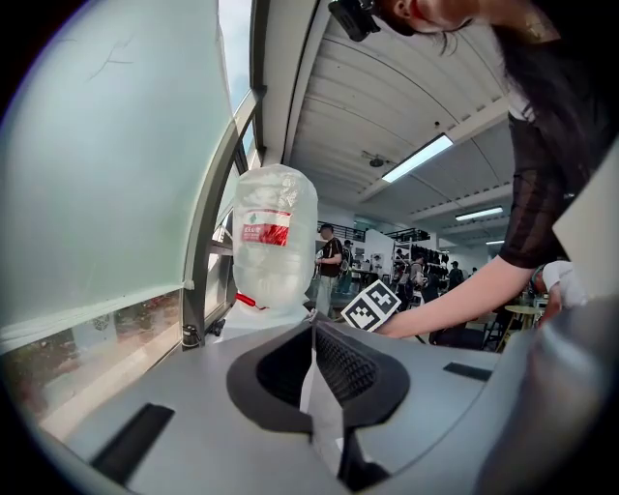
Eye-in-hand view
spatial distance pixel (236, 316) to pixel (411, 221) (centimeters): 462.3
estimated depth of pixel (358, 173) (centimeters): 259.0
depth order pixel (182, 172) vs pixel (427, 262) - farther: pixel (427, 262)
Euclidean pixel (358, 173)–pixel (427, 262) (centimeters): 294.1
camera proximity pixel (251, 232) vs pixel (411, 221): pixel (251, 232)
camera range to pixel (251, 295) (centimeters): 40.9
